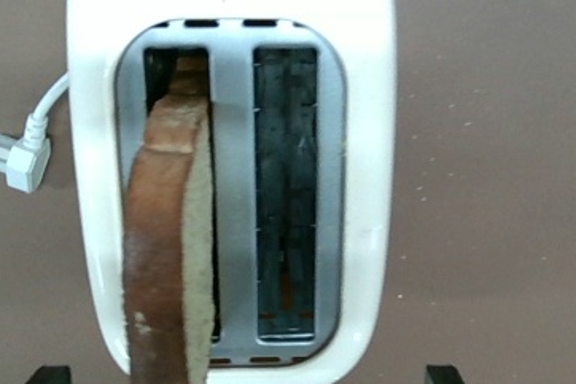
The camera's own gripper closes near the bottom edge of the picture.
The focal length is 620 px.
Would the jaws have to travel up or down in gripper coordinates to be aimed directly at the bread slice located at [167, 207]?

up

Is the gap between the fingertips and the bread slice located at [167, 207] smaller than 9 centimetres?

yes

